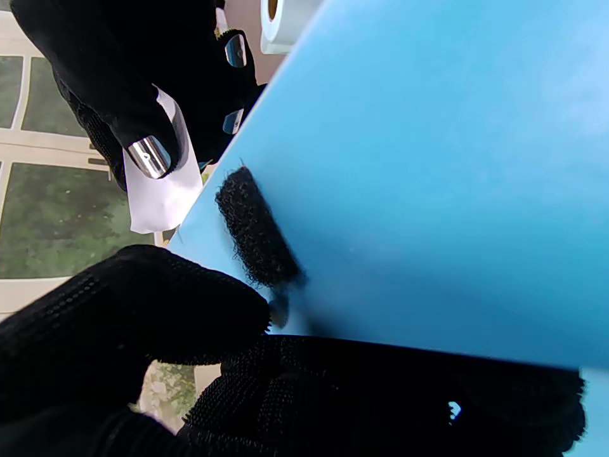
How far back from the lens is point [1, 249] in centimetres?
42.7 centimeters
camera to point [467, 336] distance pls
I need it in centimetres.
6.3 centimeters
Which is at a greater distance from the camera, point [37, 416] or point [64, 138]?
Point [64, 138]
